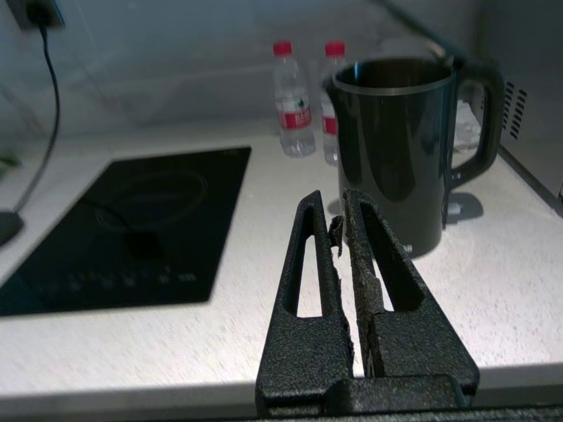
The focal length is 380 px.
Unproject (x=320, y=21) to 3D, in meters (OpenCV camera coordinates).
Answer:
(0.075, -0.359, 0.713)

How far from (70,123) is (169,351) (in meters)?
0.689

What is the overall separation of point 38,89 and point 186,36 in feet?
1.172

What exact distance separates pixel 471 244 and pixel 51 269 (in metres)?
0.576

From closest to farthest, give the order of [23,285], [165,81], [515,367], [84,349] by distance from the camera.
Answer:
[515,367], [84,349], [23,285], [165,81]

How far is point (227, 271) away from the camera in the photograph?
496 millimetres

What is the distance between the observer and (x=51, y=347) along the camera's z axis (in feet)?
1.451

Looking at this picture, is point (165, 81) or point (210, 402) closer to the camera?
point (210, 402)

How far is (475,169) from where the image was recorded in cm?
43.3

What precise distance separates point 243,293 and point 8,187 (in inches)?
25.39

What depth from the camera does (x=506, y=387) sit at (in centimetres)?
34.2

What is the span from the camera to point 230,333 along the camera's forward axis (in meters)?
0.413

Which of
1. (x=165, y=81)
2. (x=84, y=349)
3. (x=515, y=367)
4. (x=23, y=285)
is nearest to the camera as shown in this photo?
(x=515, y=367)

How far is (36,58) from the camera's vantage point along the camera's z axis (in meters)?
0.806

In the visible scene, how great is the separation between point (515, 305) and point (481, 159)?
0.167 meters

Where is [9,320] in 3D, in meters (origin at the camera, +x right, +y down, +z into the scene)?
(-0.335, 0.136, 0.491)

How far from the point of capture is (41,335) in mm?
461

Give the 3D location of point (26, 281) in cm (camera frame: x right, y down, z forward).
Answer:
(-35.0, 9.6, 54.4)

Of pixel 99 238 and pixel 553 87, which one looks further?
pixel 99 238

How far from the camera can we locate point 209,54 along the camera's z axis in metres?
0.768

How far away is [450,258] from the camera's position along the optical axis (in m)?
0.448

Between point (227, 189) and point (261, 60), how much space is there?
0.954 feet

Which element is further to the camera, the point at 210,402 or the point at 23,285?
the point at 23,285
